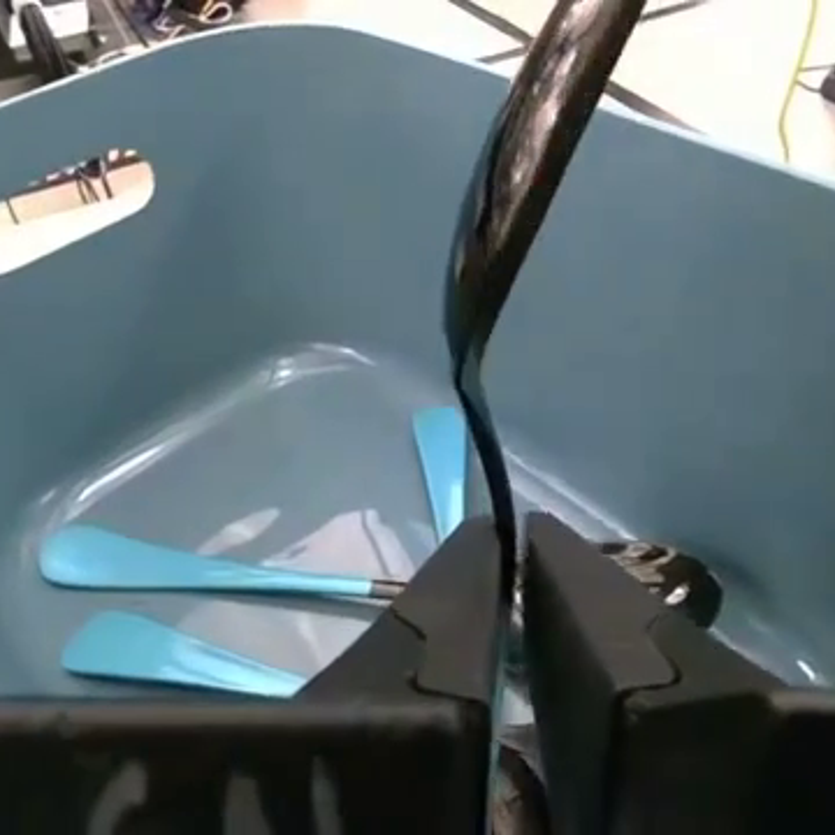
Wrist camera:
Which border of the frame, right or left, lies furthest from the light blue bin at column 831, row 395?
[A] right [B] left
[B] left

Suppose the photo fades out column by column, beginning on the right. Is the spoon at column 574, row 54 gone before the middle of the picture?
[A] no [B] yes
[B] yes

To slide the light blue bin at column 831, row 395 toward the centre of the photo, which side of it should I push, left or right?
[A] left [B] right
[B] right

